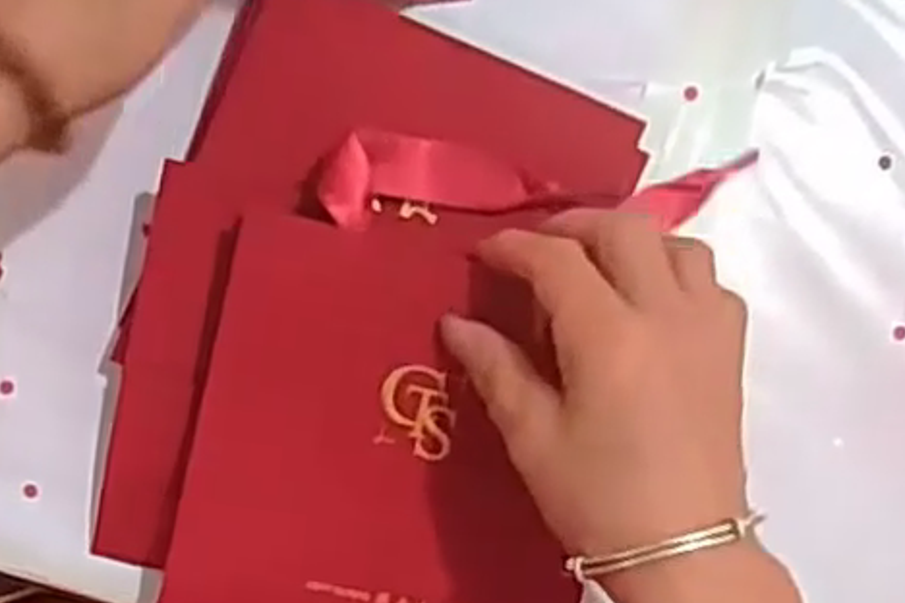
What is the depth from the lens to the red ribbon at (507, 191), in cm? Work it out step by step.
Opposite edges: (316, 177), (726, 183)
Actual size across the line of sight ≈ 13.6 cm
Apparent size = sqrt((726 - 316)^2 + (183 - 177)^2) = 410 px
Focal length ≈ 1240 px
Depth = focal length * actual size / apparent size = 1240 * 13.6 / 410 = 41.1 cm
